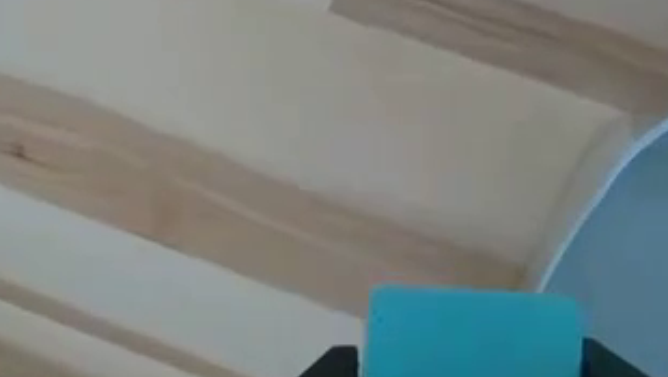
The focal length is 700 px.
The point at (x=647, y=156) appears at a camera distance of 201 millimetres.
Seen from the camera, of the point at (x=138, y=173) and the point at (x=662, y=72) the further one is the point at (x=138, y=173).
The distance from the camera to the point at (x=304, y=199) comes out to 230 millimetres.
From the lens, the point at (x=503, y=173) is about 213 millimetres away.
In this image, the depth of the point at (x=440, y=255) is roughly 224 millimetres.
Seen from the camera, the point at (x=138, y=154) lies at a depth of 240 millimetres.
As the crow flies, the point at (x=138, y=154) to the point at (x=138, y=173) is 7 millimetres.
